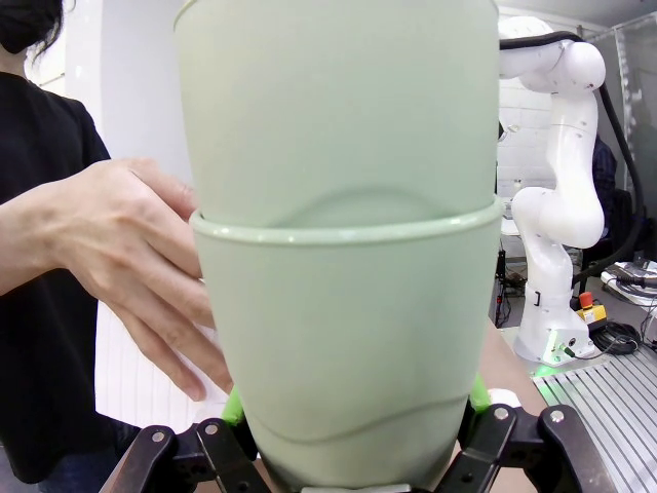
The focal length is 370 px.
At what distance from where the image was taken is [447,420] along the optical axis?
88 millimetres

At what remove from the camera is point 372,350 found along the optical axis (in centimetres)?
7.0

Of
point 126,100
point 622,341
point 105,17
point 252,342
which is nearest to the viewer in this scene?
point 252,342

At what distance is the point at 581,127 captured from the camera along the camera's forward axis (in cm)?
57.9

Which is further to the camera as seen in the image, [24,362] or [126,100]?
[126,100]

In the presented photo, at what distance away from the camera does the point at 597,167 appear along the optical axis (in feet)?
6.897

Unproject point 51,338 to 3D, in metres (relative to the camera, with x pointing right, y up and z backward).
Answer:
(-0.403, -0.123, -0.423)

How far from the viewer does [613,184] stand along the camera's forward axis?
208.4cm

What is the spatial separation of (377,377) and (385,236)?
0.030 metres

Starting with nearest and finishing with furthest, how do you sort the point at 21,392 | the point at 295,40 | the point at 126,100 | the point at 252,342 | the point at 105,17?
the point at 295,40 → the point at 252,342 → the point at 21,392 → the point at 105,17 → the point at 126,100

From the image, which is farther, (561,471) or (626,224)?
(626,224)

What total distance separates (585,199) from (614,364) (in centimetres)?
44.0

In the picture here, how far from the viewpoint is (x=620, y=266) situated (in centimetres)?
97.0

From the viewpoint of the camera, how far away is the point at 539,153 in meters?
3.200

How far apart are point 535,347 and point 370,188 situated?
0.885 meters

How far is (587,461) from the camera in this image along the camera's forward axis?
0.065 metres

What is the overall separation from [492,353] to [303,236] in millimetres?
649

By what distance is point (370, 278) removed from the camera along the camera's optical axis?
0.064 metres

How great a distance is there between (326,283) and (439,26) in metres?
0.049

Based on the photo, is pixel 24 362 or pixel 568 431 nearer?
pixel 568 431

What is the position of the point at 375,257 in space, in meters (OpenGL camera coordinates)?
(0.008, -0.001, -0.063)

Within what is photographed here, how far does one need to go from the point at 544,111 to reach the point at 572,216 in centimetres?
332.8

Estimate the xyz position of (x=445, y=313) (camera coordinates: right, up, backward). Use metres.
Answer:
(0.023, -0.012, -0.071)
